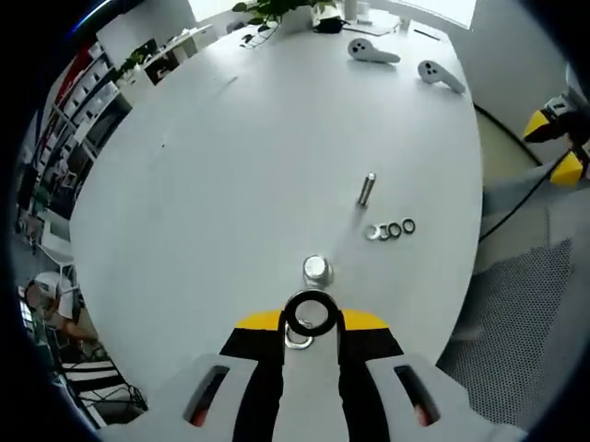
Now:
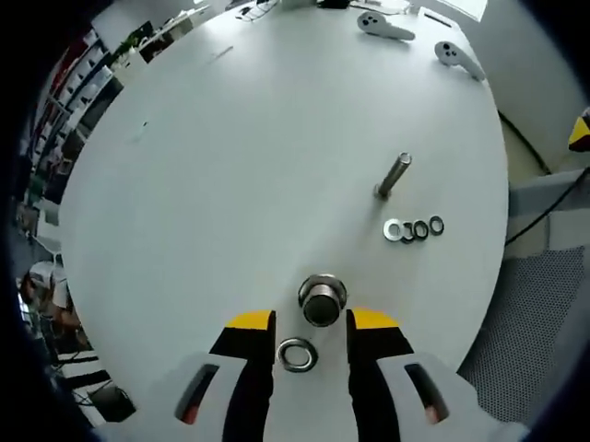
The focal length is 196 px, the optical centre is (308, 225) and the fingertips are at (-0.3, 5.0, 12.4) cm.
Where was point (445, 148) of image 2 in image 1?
[419, 161]
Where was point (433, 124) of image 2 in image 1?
[409, 141]
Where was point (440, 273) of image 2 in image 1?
[414, 266]
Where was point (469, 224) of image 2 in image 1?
[441, 224]
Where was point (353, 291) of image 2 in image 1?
[340, 290]
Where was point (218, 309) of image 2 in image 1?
[221, 313]
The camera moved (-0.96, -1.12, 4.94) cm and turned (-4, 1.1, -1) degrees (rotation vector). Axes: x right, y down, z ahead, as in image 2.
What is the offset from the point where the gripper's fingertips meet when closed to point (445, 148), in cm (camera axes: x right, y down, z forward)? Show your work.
Same point in image 1: (419, 161)
Lens distortion: too large to triangulate
Depth ≈ 18.1 cm
Right of the camera ≈ 16.7 cm
Down from the camera ≈ -9.3 cm
From the fingertips = (right, down, depth) - fingertips = (16.7, -9.3, 18.1) - (-0.3, 5.0, 12.4) = (17.0, -14.3, 5.7) cm
Would closing now pinch that exact spot? no
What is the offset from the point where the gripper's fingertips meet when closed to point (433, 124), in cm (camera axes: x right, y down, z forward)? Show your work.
Same point in image 1: (409, 141)
Lens distortion: too large to triangulate
Depth ≈ 19.0 cm
Right of the camera ≈ 16.2 cm
Down from the camera ≈ -13.0 cm
From the fingertips = (right, down, depth) - fingertips = (16.2, -13.0, 19.0) - (-0.3, 5.0, 12.4) = (16.5, -18.0, 6.6) cm
Would closing now pinch that exact spot? no
